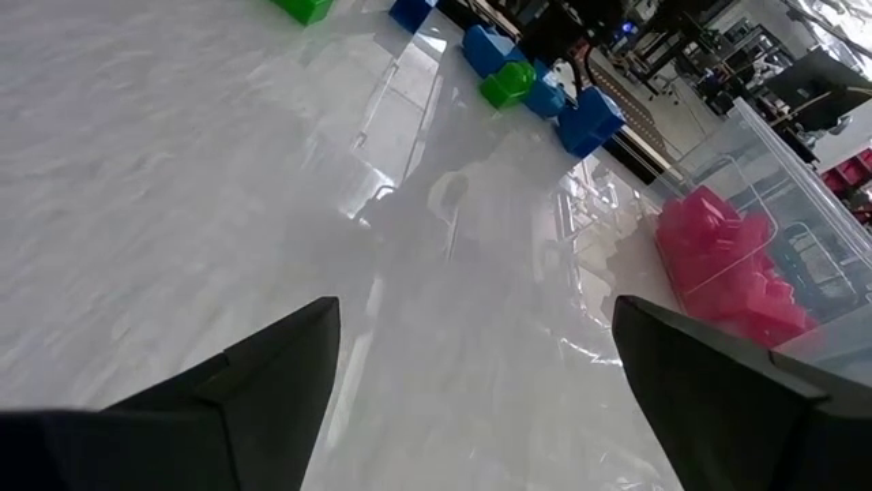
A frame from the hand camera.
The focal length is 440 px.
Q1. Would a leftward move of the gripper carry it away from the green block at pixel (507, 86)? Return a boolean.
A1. True

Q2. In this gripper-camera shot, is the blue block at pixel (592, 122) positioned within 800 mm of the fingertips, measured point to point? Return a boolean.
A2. True

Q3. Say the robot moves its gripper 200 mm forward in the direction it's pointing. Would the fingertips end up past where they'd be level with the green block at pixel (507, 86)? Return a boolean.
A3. False

